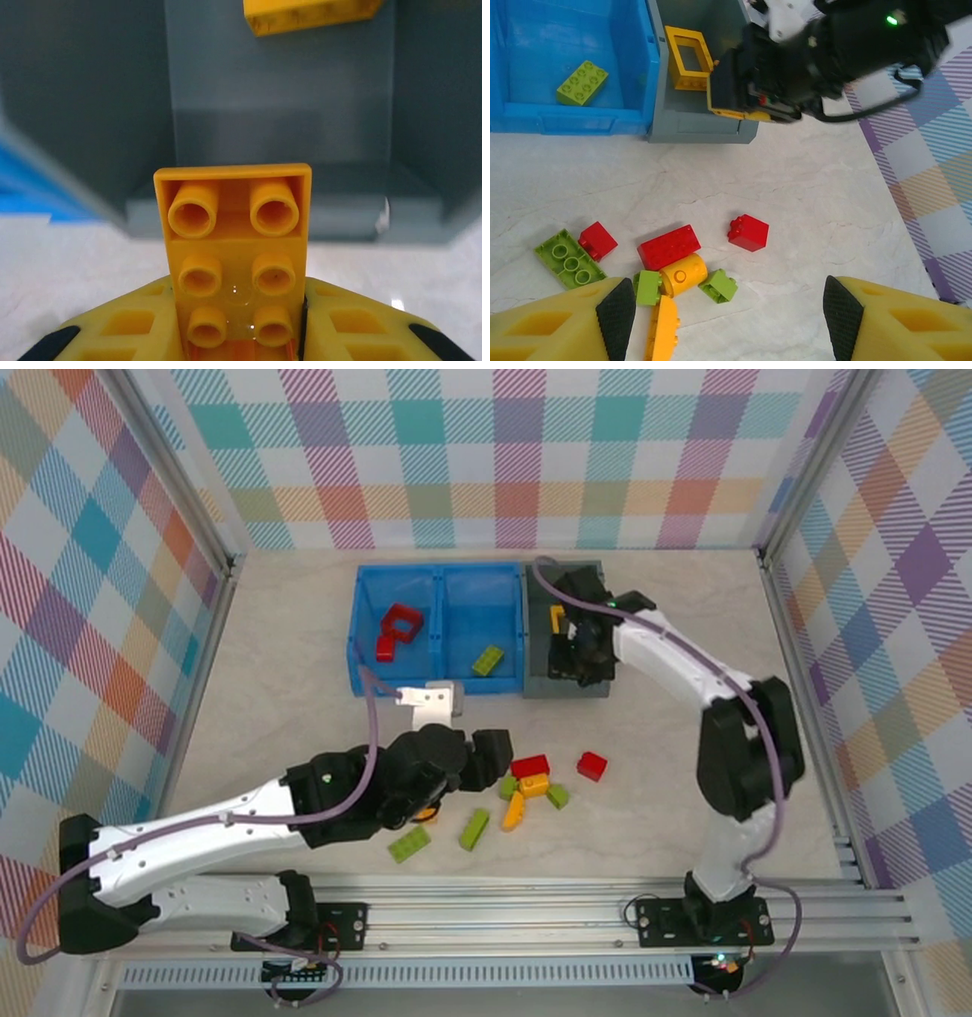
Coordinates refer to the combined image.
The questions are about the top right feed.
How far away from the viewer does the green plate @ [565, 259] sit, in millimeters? 276
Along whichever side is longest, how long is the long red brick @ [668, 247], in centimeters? 6.5
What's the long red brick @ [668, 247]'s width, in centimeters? 3.2
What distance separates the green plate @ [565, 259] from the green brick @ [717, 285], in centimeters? 15.4
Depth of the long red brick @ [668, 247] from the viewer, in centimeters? 32.5
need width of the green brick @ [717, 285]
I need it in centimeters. 3.5
